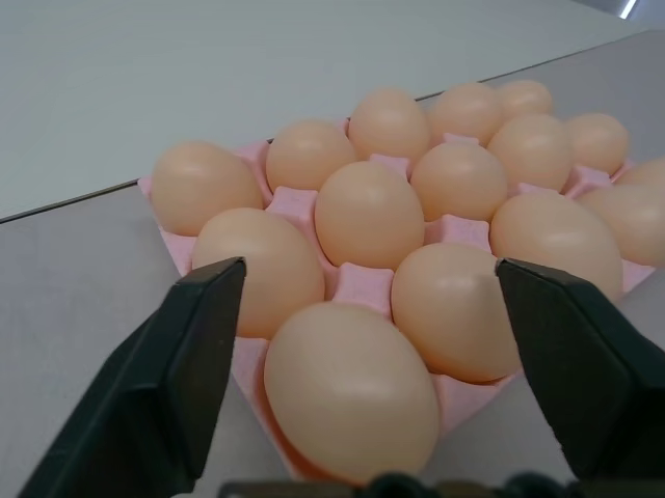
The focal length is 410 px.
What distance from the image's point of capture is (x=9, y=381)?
124mm

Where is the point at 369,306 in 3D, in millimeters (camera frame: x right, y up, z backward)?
(11, -17, -122)

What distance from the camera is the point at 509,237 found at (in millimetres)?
137

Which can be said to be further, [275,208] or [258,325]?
[275,208]

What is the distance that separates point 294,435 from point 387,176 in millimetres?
86

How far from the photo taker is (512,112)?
22.5 centimetres

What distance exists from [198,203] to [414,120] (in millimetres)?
104

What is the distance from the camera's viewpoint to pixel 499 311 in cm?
11.0

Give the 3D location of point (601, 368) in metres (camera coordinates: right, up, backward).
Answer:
(0.044, -0.019, -0.066)

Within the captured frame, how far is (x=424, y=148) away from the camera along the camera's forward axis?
185 millimetres

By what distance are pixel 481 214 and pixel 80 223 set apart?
16.4cm

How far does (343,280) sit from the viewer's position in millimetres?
127

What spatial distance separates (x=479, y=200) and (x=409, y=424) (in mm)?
90

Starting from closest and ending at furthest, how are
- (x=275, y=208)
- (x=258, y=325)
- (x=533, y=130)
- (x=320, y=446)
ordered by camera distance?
1. (x=320, y=446)
2. (x=258, y=325)
3. (x=275, y=208)
4. (x=533, y=130)

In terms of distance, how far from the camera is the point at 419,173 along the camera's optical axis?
6.16 inches

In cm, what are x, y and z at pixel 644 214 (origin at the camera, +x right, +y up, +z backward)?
(11.9, 1.4, -15.3)

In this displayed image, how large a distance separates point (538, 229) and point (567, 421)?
7.3 cm

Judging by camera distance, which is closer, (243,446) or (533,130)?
(243,446)

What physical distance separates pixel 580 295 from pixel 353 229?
0.233 feet

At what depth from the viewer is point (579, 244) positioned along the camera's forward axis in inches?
5.14

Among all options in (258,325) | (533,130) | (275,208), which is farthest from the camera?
(533,130)

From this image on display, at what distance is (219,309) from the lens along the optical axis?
8.3cm

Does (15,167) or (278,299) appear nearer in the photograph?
(278,299)
